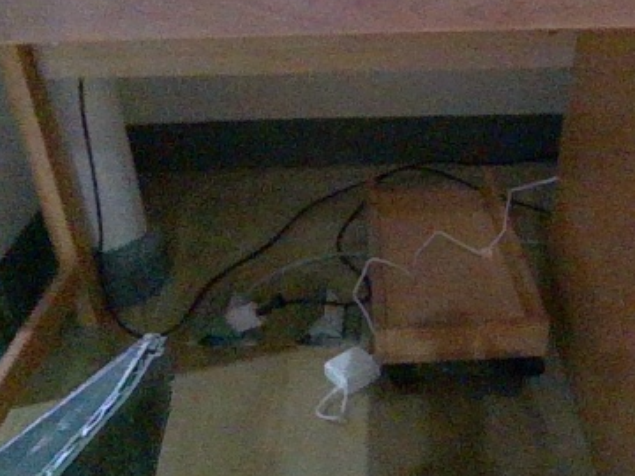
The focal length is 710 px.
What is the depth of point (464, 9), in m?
0.382
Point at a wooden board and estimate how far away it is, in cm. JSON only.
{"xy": [466, 304], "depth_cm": 110.1}
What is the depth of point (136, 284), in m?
1.242
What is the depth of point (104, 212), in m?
1.169
